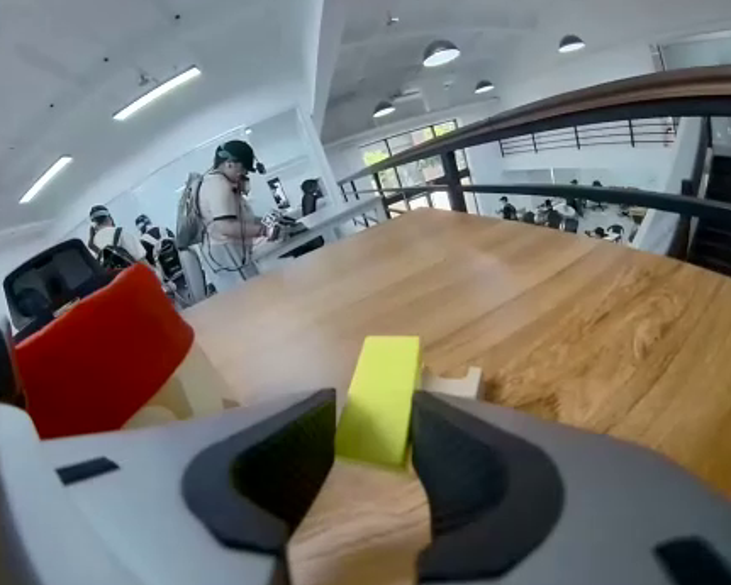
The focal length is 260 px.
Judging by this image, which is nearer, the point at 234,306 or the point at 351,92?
the point at 234,306

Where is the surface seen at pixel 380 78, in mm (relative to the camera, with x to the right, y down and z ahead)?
(299, -4713, 4561)

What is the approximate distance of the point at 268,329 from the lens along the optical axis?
1.507ft

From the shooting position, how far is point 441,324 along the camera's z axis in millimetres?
301

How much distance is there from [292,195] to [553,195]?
4276 mm

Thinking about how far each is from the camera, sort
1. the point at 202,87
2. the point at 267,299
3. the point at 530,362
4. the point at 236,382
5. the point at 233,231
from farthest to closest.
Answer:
the point at 202,87, the point at 233,231, the point at 267,299, the point at 236,382, the point at 530,362

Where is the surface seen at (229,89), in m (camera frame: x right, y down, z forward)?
(-2.083, -2.998, 2.917)

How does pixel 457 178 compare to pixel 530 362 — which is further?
pixel 457 178

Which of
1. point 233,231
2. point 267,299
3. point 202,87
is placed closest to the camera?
point 267,299

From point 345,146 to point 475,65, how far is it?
12.316 feet

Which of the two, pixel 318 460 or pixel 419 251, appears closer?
pixel 318 460

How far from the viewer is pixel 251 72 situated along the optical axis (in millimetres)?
2871

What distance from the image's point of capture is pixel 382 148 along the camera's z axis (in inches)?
218.06

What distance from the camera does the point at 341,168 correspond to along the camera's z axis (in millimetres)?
5552

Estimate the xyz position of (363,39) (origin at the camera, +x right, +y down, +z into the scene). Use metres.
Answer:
(-0.074, -4.180, 3.112)

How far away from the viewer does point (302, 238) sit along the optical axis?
150.6 cm

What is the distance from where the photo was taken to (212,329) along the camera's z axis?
57.4 centimetres

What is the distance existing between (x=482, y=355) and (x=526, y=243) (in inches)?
10.40

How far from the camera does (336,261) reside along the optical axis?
0.68 meters

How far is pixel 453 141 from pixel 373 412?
3.278 ft

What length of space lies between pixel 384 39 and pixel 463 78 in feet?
8.73

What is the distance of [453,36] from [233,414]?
20.542 feet

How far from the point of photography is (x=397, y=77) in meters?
4.55
